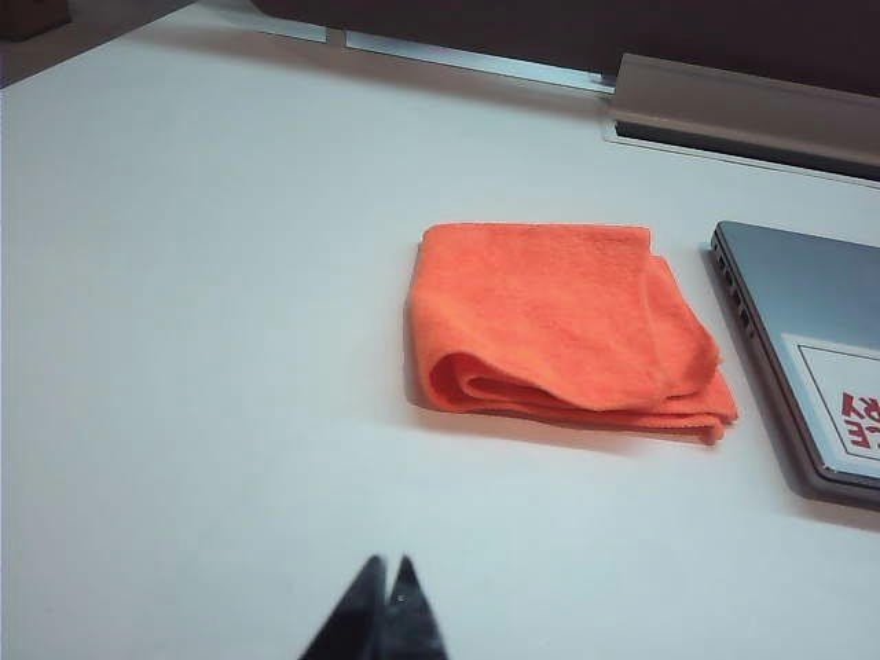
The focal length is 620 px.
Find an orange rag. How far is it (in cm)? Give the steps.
Position in the image: (545, 322)
Opposite edges: (410, 303), (713, 339)
Span in the image = sqrt((713 - 410)^2 + (339 - 303)^2) = 305 px
Physical span ≈ 16.1 cm
Distance = focal length * physical span / span in the image = 620 * 16.1 / 305 = 32.7 cm
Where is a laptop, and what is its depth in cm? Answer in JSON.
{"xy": [802, 292], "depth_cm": 37.5}
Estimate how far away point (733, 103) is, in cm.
66.5
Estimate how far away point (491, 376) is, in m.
0.279
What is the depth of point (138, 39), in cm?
65.3
